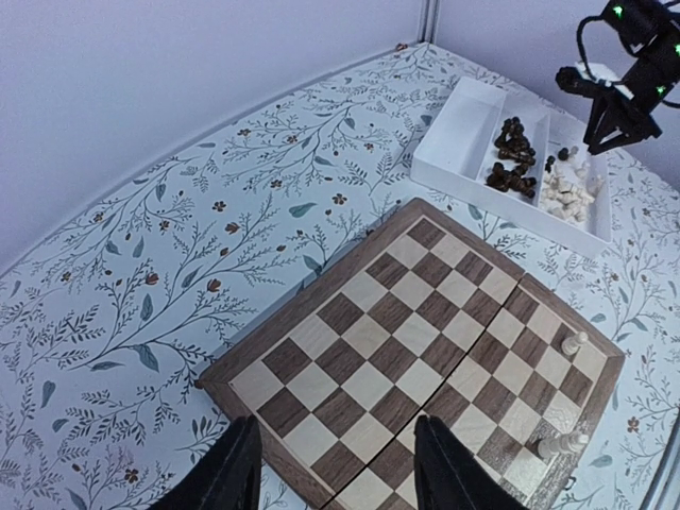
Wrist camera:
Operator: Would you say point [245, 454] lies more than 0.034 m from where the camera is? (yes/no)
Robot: Yes.
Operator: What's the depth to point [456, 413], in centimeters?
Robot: Close to 25.3 cm.
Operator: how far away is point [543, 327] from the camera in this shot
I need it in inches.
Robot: Roughly 11.6 in.
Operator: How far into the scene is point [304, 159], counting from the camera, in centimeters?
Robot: Around 45.7 cm.
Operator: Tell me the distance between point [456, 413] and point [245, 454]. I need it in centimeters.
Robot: That's roughly 22.4 cm.
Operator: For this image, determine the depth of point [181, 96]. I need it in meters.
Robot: Somewhere near 0.454 m.
